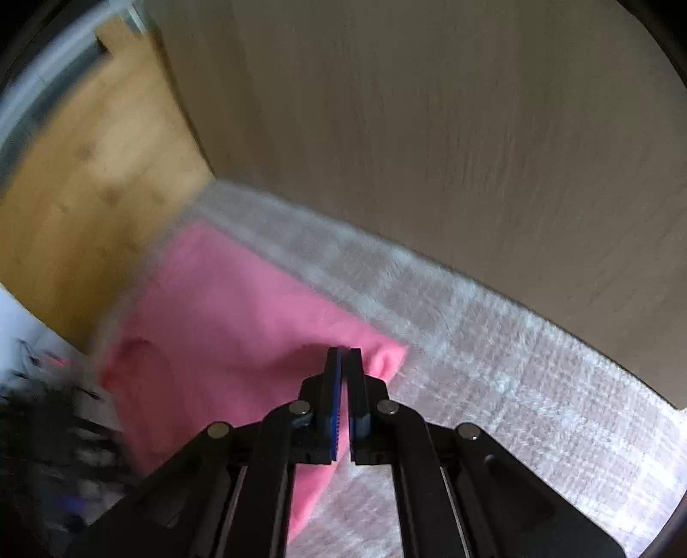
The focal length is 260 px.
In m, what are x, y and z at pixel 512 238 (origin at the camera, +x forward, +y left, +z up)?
(0.121, -0.092, 0.027)

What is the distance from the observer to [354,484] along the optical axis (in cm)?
11.3

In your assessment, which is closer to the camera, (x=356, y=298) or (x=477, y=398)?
(x=477, y=398)

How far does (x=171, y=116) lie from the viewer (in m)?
0.241

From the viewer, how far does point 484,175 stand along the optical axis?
10.9cm

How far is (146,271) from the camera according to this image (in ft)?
0.876

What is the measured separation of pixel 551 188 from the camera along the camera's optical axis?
0.086 m

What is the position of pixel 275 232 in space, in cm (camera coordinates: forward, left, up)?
(22.0, 5.9, 4.7)

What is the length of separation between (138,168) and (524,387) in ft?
1.461

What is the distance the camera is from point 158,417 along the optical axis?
0.154 m

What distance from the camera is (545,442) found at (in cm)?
9.0

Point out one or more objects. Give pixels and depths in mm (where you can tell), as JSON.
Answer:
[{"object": "shirt", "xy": [223, 326], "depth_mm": 177}, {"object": "yellow wooden board", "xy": [85, 193]}]

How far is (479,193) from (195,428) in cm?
23.1

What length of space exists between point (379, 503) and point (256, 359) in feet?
0.381

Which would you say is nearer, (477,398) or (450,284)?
(477,398)

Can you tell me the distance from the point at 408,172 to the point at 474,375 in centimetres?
12.1

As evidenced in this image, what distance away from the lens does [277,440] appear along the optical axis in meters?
0.062
